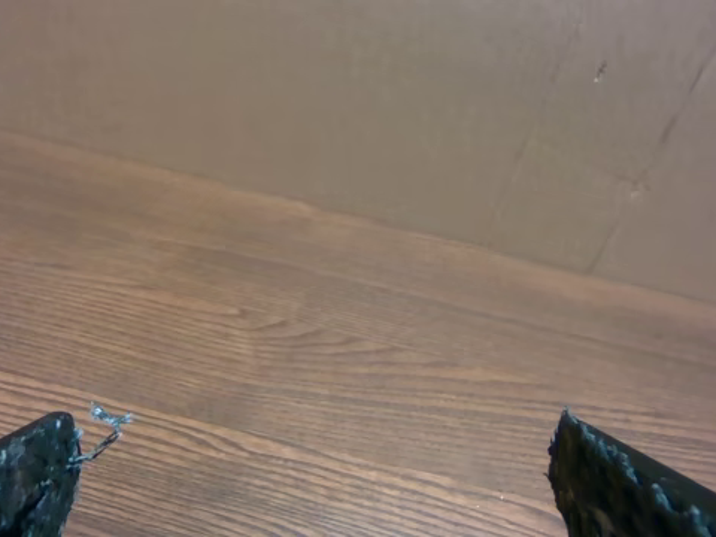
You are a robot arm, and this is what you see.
Which sits in front relative to the camera, the point at x=284, y=466 or the point at x=300, y=143? Answer in a sentence.
Answer:
Pretty sure it's the point at x=284, y=466.
How far does the brown cardboard wall at x=366, y=105 lie from the point of view of this shot? Tell me briefly.
Answer:
22.4 inches, roughly.
Work out how far the point at x=413, y=275 is from the camera's viewpoint. Tell me briefly.
Answer:
Somewhere near 20.7 inches.
